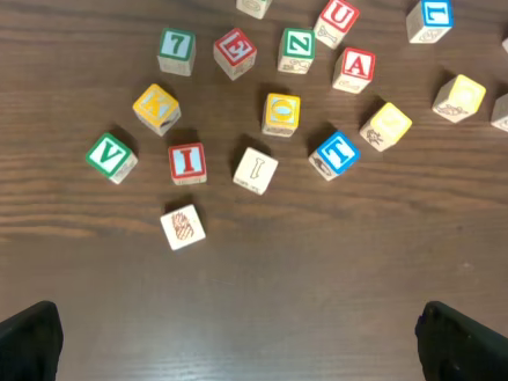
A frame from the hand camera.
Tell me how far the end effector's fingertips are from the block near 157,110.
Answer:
270 millimeters
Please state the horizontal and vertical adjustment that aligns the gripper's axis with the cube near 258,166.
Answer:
right: 19 millimeters, down: 55 millimeters
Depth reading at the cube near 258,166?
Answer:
332 millimeters
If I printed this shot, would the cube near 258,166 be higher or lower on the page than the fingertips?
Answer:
higher
